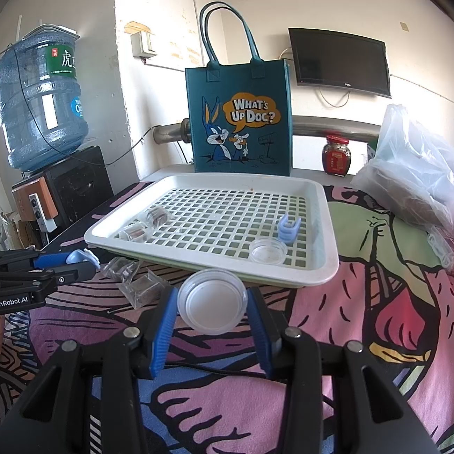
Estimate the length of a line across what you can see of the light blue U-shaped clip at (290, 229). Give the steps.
True size ≈ 2.5 cm
Endpoints: (277, 226), (298, 232)
Size in the image = sqrt((298 - 277)^2 + (232 - 226)^2) = 22 px
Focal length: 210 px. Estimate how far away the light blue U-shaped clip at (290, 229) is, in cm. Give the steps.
Distance = focal length * true size / size in the image = 210 * 2.5 / 22 = 23.9 cm
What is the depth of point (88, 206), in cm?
51.2
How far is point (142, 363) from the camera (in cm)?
6.4
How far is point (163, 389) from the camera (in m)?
0.126
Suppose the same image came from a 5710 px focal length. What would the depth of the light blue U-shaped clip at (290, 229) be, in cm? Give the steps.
Distance = focal length * true size / size in the image = 5710 * 2.5 / 22 = 648.9 cm
